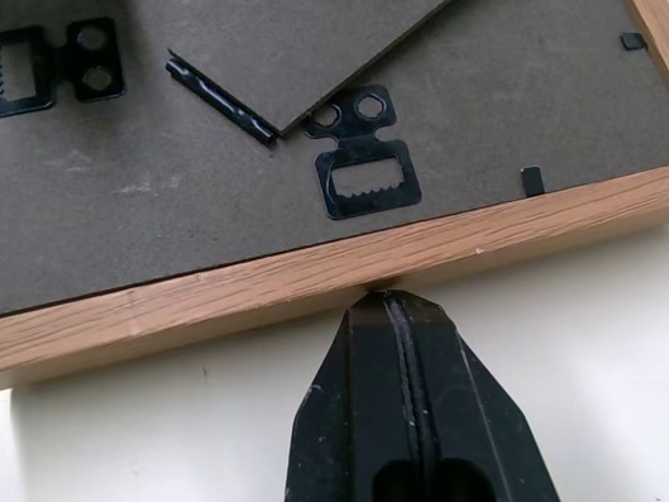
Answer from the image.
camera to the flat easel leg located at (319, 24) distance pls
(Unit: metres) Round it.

Depth: 0.11 metres.

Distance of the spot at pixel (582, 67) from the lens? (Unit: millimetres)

Around 114 millimetres.

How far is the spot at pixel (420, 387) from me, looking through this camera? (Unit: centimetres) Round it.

Around 7 centimetres.

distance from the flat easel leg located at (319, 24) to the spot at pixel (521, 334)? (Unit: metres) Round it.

I get 0.08 metres.

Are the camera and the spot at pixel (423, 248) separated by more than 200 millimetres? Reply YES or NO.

NO

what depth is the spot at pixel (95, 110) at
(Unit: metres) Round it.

About 0.10 metres from the camera.

